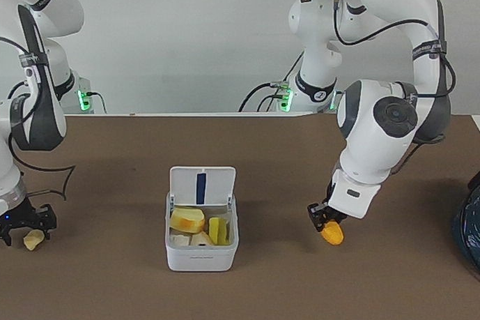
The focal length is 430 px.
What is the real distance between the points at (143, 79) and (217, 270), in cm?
123.5
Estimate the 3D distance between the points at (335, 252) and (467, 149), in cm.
54.4
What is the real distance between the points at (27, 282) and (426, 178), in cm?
102.2
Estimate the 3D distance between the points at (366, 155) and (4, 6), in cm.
65.4
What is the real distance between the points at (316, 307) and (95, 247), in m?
0.508
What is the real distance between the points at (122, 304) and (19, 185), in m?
0.323
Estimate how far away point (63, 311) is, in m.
0.896
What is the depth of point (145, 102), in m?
2.032
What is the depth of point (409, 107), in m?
0.648
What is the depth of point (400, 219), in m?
1.046
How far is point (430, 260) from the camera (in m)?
0.987
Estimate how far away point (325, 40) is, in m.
1.161
